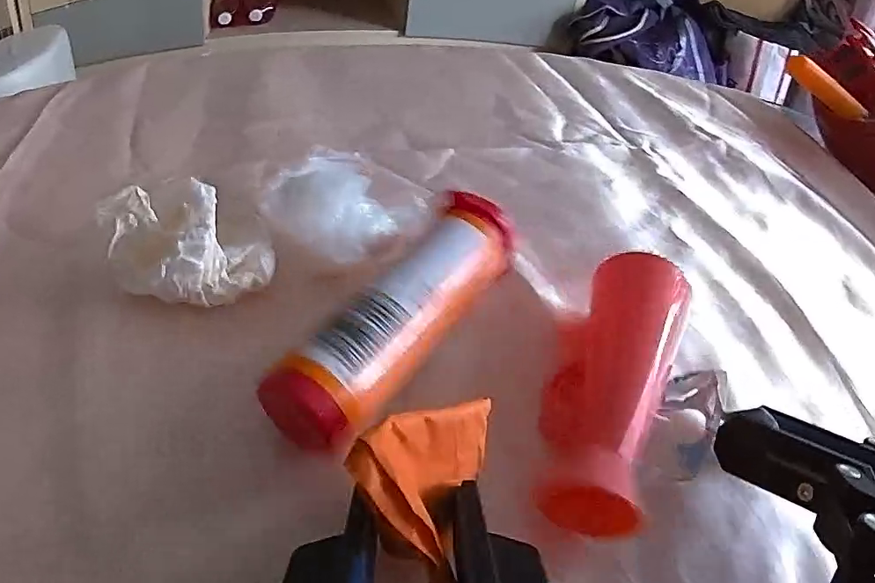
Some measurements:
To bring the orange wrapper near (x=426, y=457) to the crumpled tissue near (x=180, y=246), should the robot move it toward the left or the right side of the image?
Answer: left
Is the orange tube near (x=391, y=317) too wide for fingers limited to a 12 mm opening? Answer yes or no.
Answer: yes
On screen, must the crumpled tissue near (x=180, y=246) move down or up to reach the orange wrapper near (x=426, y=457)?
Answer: down
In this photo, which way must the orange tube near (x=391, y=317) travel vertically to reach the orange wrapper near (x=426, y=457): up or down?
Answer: down
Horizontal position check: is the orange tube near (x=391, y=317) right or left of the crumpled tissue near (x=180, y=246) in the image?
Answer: right
